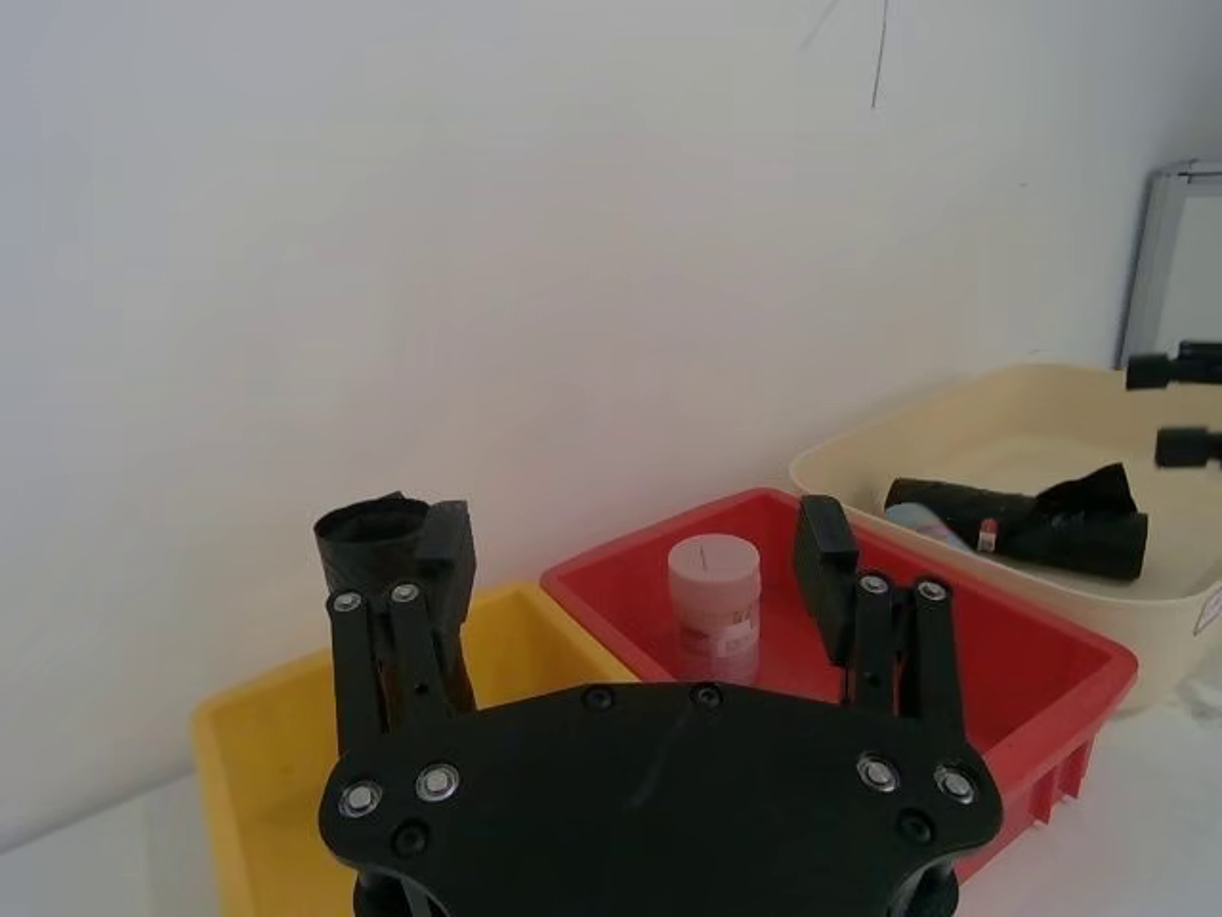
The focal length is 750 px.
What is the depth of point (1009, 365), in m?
0.753
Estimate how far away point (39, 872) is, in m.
0.356
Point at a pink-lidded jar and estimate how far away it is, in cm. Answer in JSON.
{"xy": [715, 568], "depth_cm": 41.5}
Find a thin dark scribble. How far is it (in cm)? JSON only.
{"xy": [799, 46], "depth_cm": 47.8}
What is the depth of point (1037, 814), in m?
0.337
